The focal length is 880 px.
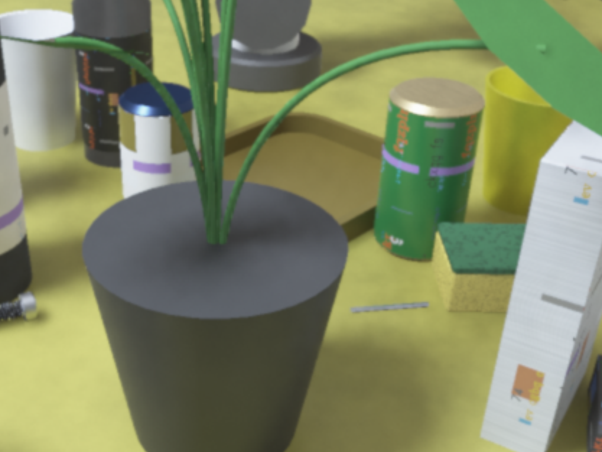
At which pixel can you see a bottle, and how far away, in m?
(101,74), 0.734 m

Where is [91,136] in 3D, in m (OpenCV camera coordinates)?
(-0.184, -0.079, 0.769)

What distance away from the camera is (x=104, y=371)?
536 mm

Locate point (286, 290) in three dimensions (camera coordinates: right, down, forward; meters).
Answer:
(-0.007, 0.030, 0.410)

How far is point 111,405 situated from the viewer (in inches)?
20.09

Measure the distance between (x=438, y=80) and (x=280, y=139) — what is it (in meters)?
0.22

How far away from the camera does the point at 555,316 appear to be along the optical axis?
17.76 inches

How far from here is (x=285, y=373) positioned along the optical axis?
43.1 centimetres

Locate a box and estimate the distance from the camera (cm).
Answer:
(562, 283), 44.1 cm

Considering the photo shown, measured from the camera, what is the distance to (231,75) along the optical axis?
0.94m

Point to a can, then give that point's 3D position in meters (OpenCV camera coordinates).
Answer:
[426, 163], at (0.086, -0.043, 0.623)

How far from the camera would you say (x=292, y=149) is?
0.82m

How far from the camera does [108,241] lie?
1.441 feet

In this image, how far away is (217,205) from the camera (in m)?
0.43

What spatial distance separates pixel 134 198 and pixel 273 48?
48.3 centimetres
